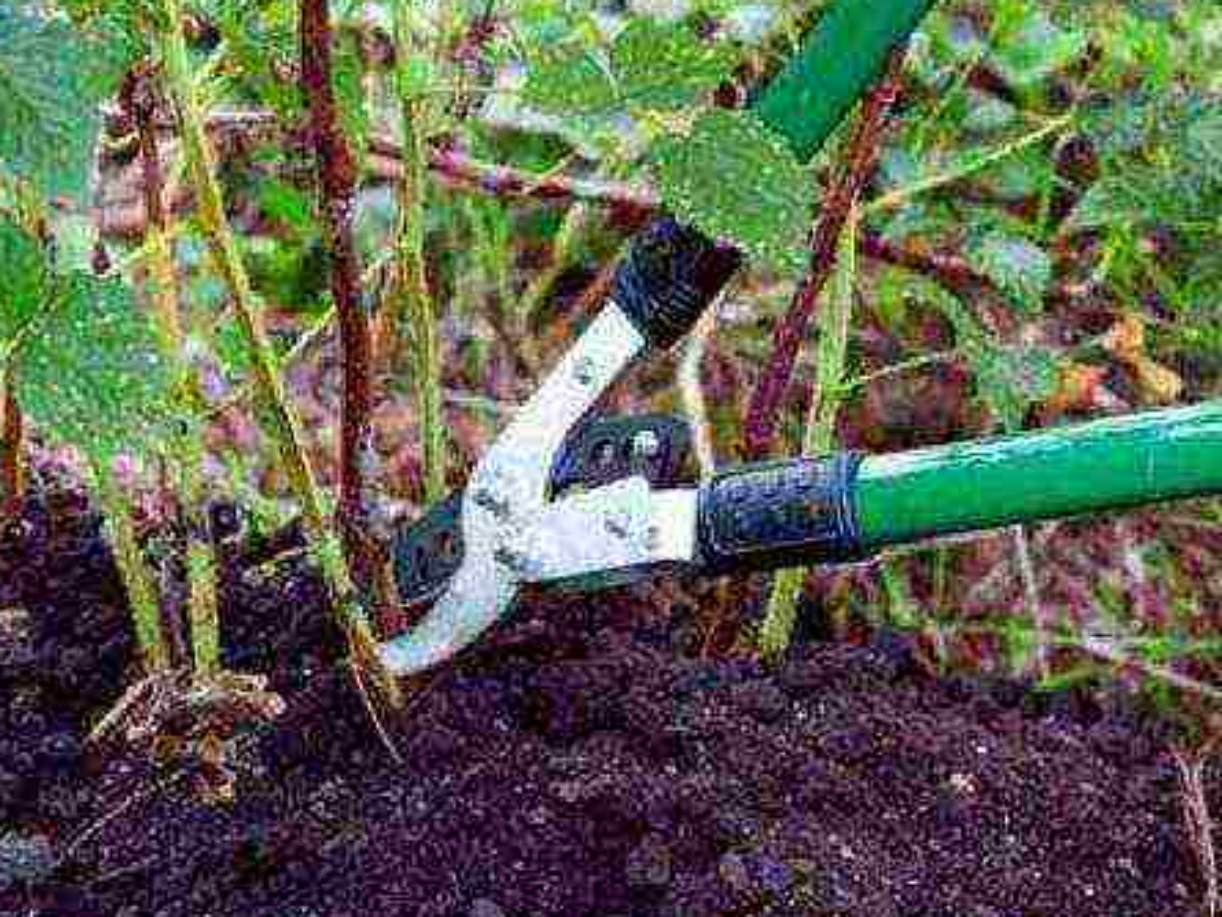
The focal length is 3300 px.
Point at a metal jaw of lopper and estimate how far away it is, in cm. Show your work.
Position in the image: (536, 443)
Endpoints: (410, 674), (707, 240)
Apparent size = sqrt((707 - 410)^2 + (674 - 240)^2) = 526 px
Actual size ≈ 21.8 cm
Depth = focal length * actual size / apparent size = 3300 * 21.8 / 526 = 136.8 cm
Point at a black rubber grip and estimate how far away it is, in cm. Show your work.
Position in the image: (781, 514)
Endpoints: (696, 531), (855, 498)
Apparent size = sqrt((855 - 696)^2 + (531 - 498)^2) = 162 px
Actual size ≈ 6.3 cm
Depth = focal length * actual size / apparent size = 3300 * 6.3 / 162 = 128.3 cm
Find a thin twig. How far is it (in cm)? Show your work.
Position in the image: (188, 385)
Endpoints: (133, 78), (210, 676)
Apparent size = sqrt((210 - 133)^2 + (676 - 78)^2) = 603 px
Actual size ≈ 25.5 cm
Depth = focal length * actual size / apparent size = 3300 * 25.5 / 603 = 139.6 cm
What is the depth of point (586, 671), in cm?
147.8
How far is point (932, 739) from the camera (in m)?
1.505
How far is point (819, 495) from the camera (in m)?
1.277
